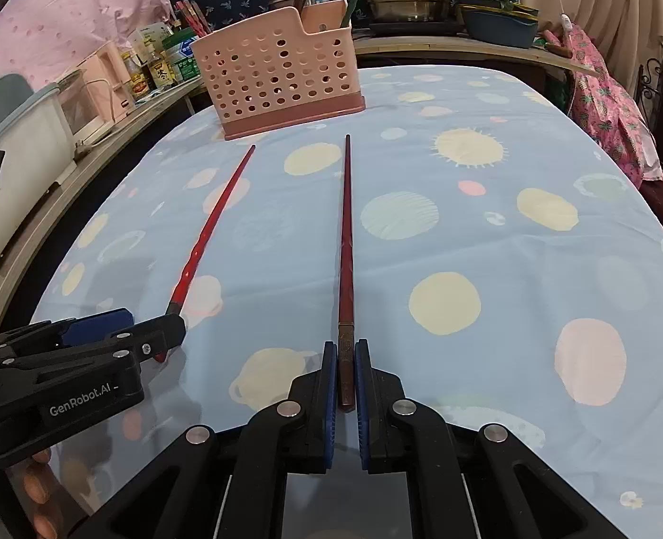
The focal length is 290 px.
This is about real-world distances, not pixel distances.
How far is it from the point at [583, 363] over to the point at [414, 371]? -> Approximately 3.3 inches.
Of the point at [344, 252] and the point at [490, 303], which is a longer way from the camera? -> Probably the point at [344, 252].
i need the depth for the point at [344, 328] -> Maybe 5.3 inches.
The point at [583, 363] is how far from the camera? -> That's 3.7 inches.
Which has the larger depth value, the point at [113, 136] or the point at [414, 371]? -> The point at [113, 136], I'd say.
What distance is the point at [194, 410] from the camera at? -> That's 4.9 inches.
What is the direct line distance between the point at [344, 252] and the point at [113, 136]? -> roughly 22.4 inches
Could you work out the distance between the point at [194, 410] and the point at [344, 328]? -> Around 3.5 inches, point to point.
